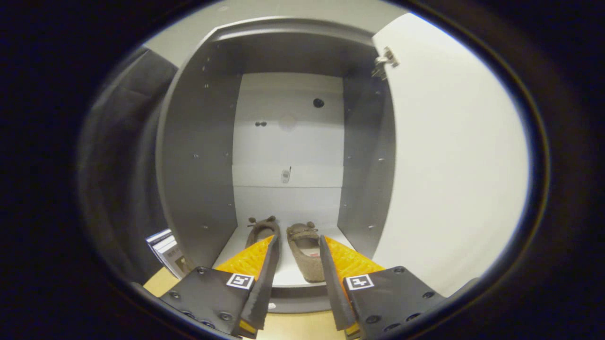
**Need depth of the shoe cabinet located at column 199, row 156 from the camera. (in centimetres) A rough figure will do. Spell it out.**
Twenty-five centimetres

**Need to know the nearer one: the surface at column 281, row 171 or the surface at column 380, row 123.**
The surface at column 380, row 123

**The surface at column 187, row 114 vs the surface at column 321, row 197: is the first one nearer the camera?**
Yes

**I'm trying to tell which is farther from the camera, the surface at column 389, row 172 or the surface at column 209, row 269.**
The surface at column 389, row 172

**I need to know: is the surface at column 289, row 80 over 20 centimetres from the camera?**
Yes

